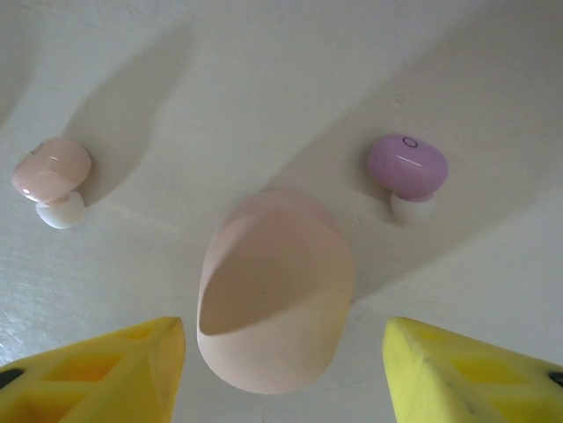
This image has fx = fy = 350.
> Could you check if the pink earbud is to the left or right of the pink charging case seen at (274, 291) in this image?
Left.
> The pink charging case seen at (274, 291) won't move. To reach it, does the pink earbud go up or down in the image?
Down.
